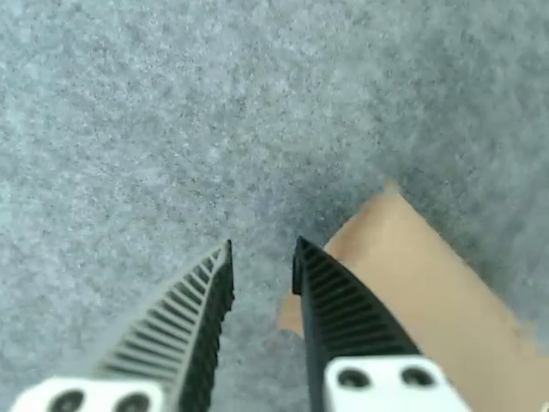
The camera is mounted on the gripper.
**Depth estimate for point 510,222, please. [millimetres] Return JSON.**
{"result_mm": 201}

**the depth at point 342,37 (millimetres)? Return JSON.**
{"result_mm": 167}

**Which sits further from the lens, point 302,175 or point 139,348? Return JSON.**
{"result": "point 302,175"}

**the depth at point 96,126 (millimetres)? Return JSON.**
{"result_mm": 168}

